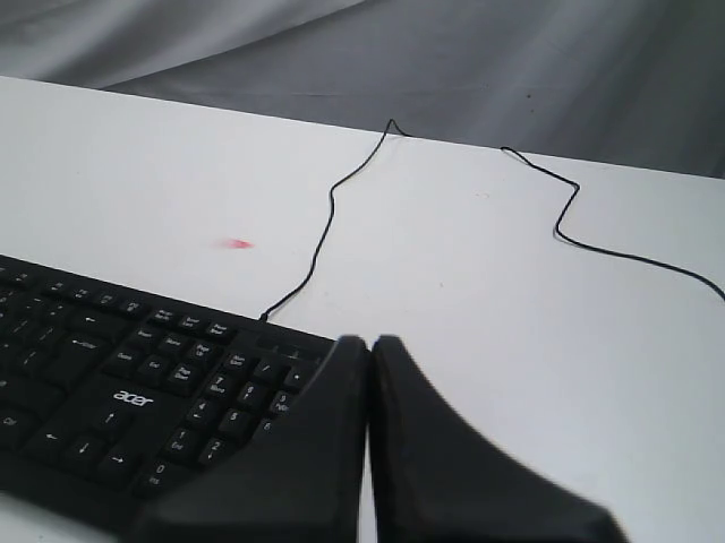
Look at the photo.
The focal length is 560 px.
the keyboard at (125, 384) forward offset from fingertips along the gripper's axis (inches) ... 6.2
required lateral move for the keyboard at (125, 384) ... left
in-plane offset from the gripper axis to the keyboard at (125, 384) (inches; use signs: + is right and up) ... [-5.0, -3.9]
